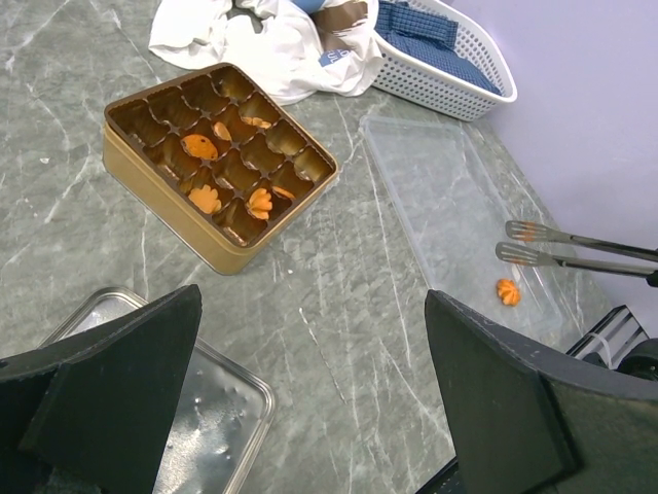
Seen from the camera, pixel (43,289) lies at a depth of 32 centimetres.
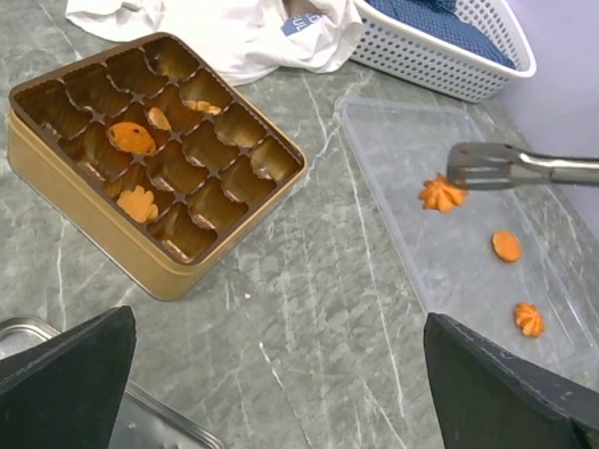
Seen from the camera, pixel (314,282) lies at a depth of 48 centimetres.
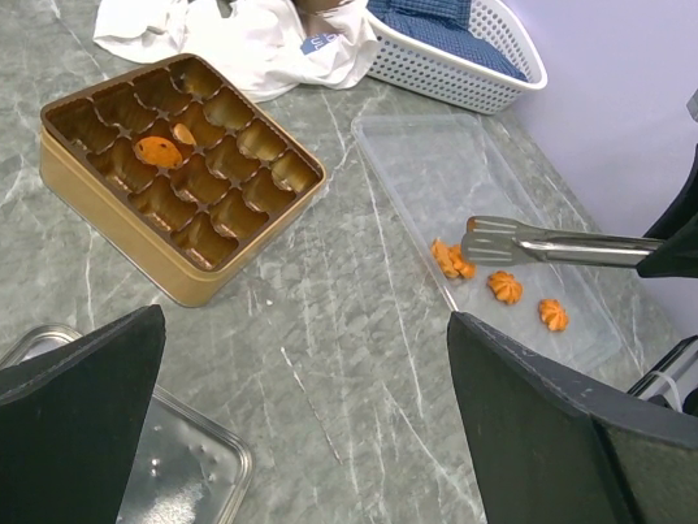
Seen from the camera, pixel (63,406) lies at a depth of 9 centimetres.
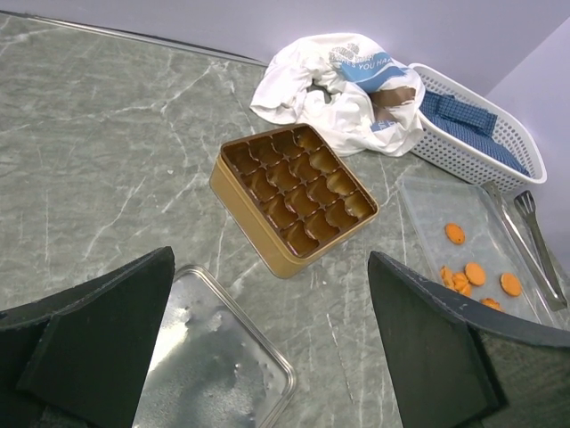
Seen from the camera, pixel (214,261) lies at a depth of 43 centimetres.
